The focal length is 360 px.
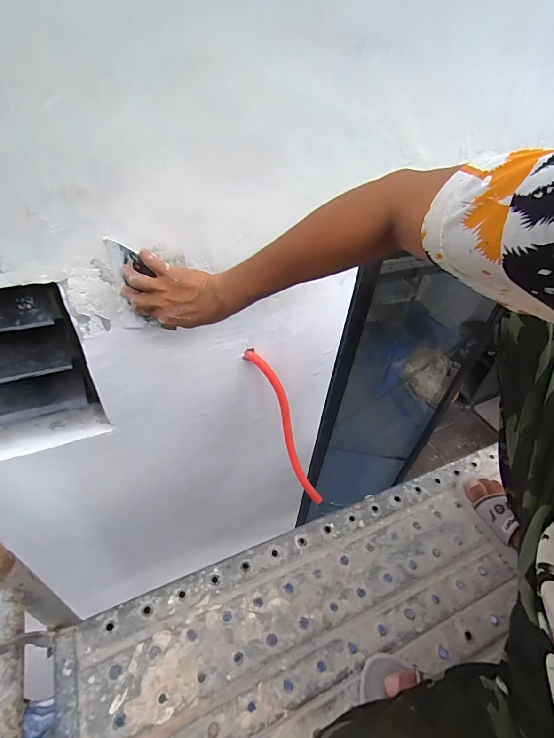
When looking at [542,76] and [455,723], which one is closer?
[455,723]

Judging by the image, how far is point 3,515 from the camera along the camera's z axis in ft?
2.59

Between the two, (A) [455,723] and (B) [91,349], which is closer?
(A) [455,723]

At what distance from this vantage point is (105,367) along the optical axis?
2.111 feet

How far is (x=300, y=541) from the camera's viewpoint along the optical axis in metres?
0.62

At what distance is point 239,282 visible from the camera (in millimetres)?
459

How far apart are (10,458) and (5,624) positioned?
0.29m

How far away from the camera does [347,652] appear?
51.5 cm

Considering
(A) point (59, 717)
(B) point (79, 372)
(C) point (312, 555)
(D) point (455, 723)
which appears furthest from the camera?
(B) point (79, 372)

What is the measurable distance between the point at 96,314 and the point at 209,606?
48.0 cm

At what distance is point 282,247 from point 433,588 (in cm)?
57.7

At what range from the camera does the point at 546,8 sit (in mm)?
731

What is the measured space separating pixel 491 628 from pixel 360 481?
2015 millimetres

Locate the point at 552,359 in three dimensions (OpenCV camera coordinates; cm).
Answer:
(33.0, -1.1, 43.2)

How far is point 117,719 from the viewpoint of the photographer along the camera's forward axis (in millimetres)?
448

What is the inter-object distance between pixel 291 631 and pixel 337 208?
1.892 ft

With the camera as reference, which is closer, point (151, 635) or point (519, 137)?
point (151, 635)

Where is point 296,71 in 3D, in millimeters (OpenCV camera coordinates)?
(24, -377, 457)

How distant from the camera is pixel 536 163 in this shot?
248mm

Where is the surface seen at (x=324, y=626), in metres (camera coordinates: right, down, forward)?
(0.070, 0.383, 0.537)

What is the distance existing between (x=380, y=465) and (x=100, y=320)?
2.34 meters

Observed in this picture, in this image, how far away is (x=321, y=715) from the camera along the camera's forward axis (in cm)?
46.2

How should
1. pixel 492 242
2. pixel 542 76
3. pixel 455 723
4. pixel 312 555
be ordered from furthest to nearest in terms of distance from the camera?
pixel 542 76 → pixel 312 555 → pixel 492 242 → pixel 455 723
